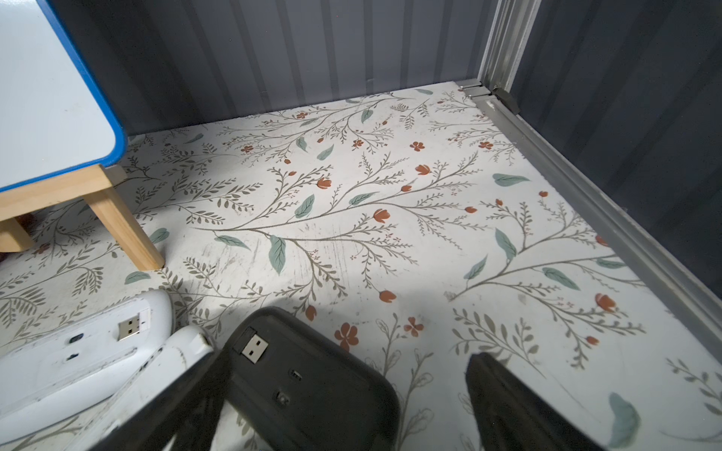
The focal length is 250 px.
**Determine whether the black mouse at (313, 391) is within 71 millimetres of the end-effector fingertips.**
Yes

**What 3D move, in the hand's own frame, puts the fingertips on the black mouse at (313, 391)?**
20 millimetres left / 47 millimetres down / 20 millimetres forward

